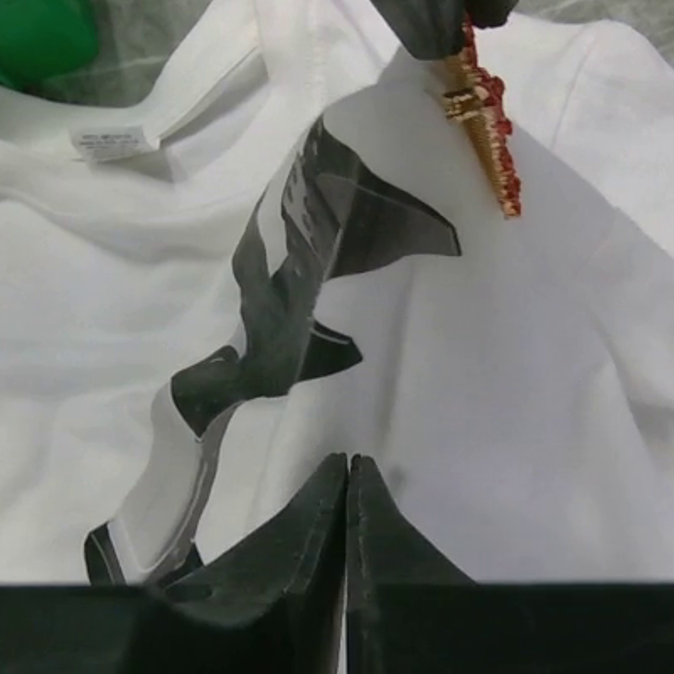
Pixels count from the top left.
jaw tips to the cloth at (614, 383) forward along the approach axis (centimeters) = 3.6
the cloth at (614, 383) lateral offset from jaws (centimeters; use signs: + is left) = -7.2
